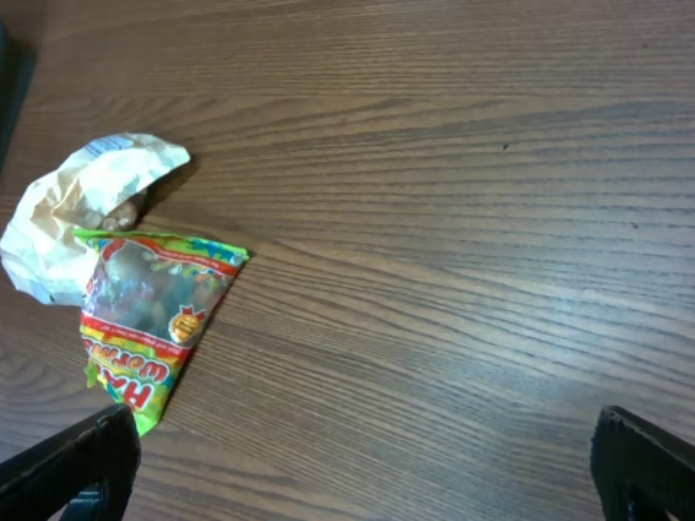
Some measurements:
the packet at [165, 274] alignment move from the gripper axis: 15 cm to the left, 9 cm down
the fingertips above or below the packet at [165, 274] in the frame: below
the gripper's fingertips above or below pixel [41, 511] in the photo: above
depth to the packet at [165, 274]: 36 cm
